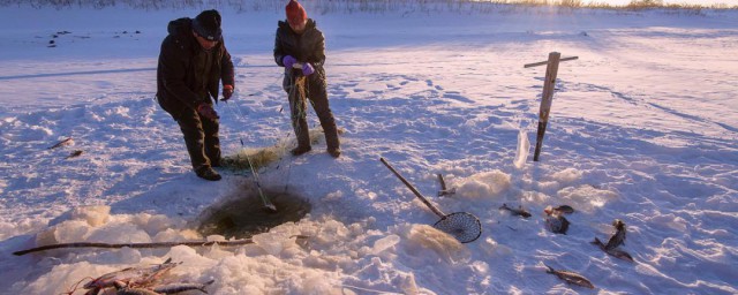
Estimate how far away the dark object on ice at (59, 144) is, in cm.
527.3
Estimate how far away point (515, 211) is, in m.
3.78
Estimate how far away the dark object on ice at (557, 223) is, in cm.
360.2
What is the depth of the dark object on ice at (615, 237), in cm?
339.5
